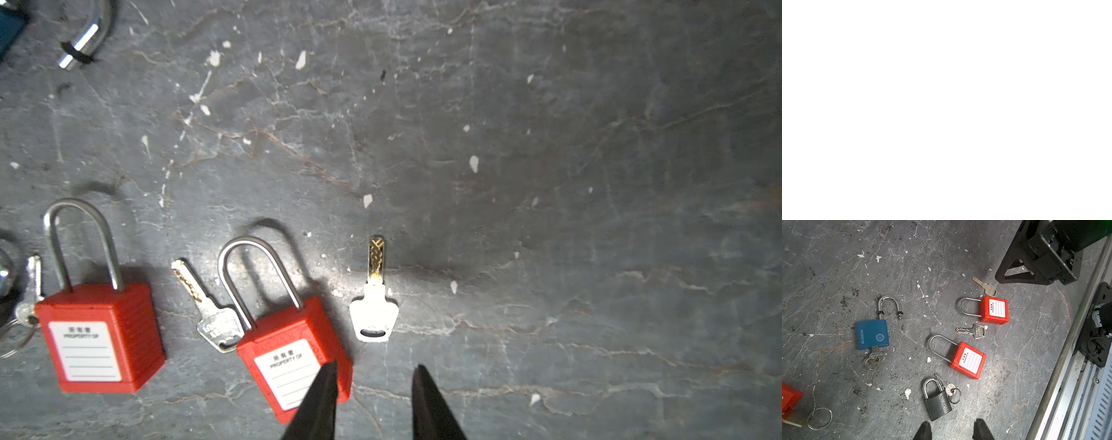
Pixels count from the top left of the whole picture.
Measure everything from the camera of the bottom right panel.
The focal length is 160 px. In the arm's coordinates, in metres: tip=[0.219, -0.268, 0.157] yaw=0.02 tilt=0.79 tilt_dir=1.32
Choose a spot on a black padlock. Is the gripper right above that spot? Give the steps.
Black padlock: at (936, 402)
Going straight down, the gripper lands at: (923, 407)
Offset right in the image ≈ 0.016 m
Offset up in the image ≈ 0.008 m
Image right, in the arm's axes = (cos(yaw), sin(yaw)) = (cos(0.02), sin(0.02)) = (1.000, 0.020)
Image up, in the arm's axes = (-sin(yaw), cos(yaw)) = (-0.020, 1.000)
Move = offset right × image right + offset up × image up = 0.016 × (1.000, 0.020) + 0.008 × (-0.020, 1.000) = (0.016, 0.008) m
Goal = tip + move = (0.219, -0.268) + (0.016, 0.008) = (0.235, -0.260) m
Distance to move = √(0.016² + 0.008²) = 0.018 m
Lined up (within 0.02 m)? 0.018 < 0.02, so yes
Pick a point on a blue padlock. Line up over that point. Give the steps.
Blue padlock: at (872, 333)
Going straight down, the gripper lands at: (923, 407)
Offset right in the image ≈ -0.074 m
Offset up in the image ≈ 0.090 m
Image right, in the arm's axes = (cos(yaw), sin(yaw)) = (cos(0.02), sin(0.02)) = (1.000, 0.020)
Image up, in the arm's axes = (-sin(yaw), cos(yaw)) = (-0.020, 1.000)
Move = offset right × image right + offset up × image up = -0.074 × (1.000, 0.020) + 0.090 × (-0.020, 1.000) = (-0.076, 0.089) m
Goal = tip + move = (0.219, -0.268) + (-0.076, 0.089) = (0.143, -0.179) m
Distance to move = √((-0.076)² + 0.089²) = 0.117 m
Already lined up (within 0.02 m)? 0.117 ≥ 0.02, so no
